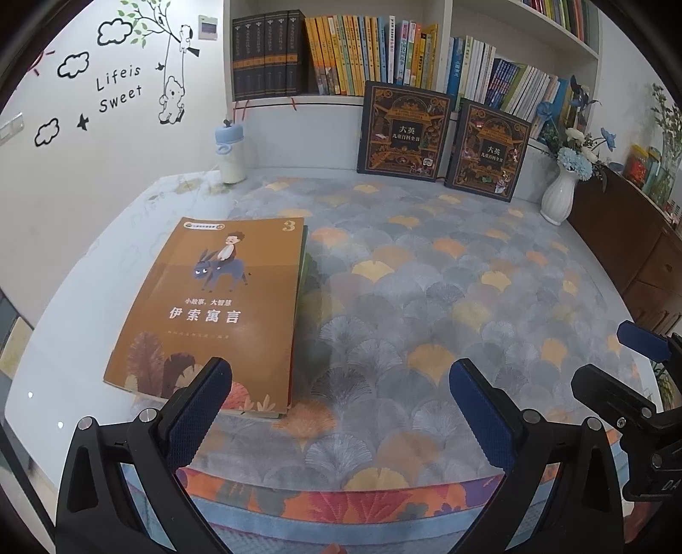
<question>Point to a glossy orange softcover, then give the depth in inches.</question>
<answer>217,306, 8.3 in</answer>
